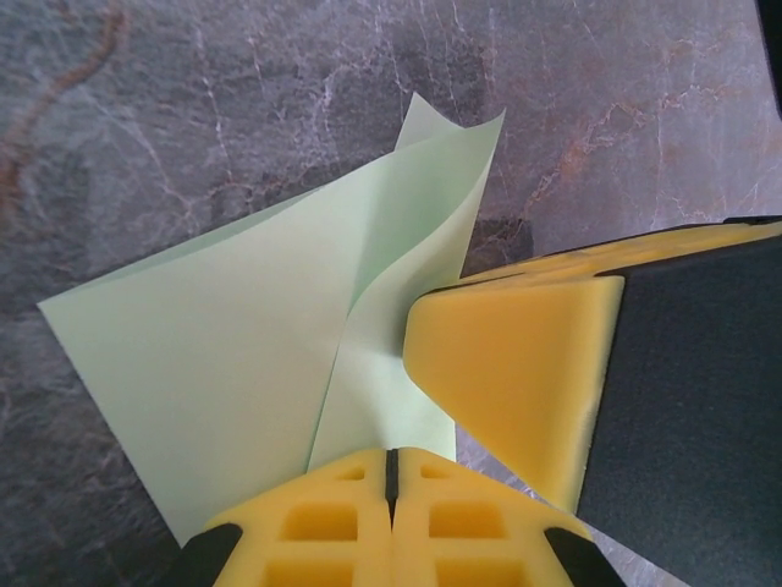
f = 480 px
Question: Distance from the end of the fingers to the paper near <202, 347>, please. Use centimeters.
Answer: 4.5 cm in a straight line.

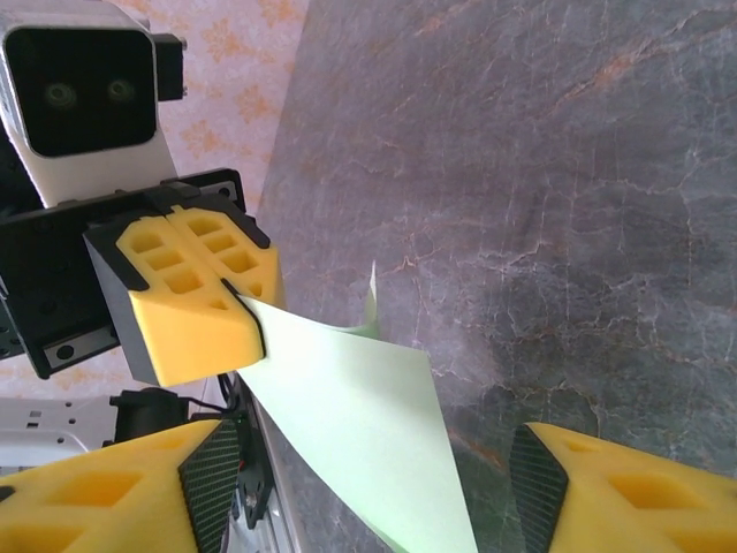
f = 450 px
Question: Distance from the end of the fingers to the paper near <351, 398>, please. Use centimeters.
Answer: 2.1 cm in a straight line.

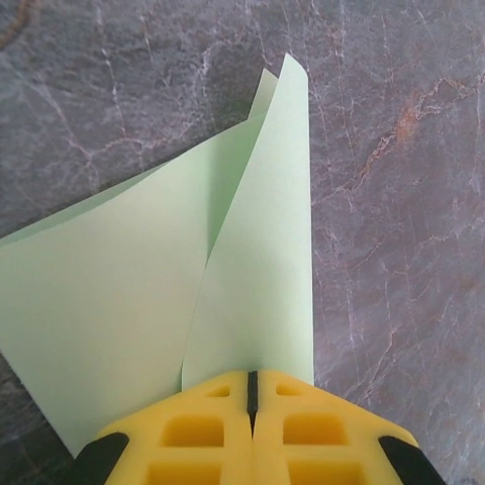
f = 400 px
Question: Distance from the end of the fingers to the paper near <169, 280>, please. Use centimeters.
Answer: 3.6 cm in a straight line.

